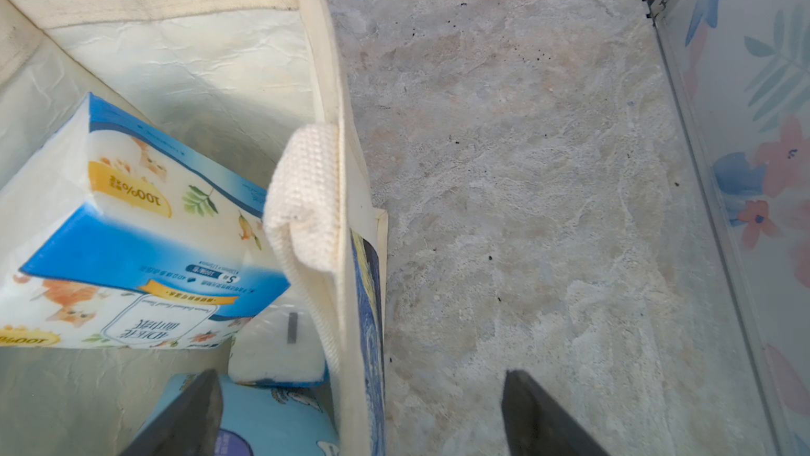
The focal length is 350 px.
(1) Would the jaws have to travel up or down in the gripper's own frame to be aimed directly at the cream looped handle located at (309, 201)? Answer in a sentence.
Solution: It's up in the gripper's frame.
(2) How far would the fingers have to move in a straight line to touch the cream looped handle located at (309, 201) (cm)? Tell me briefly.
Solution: Something like 5.1 centimeters.
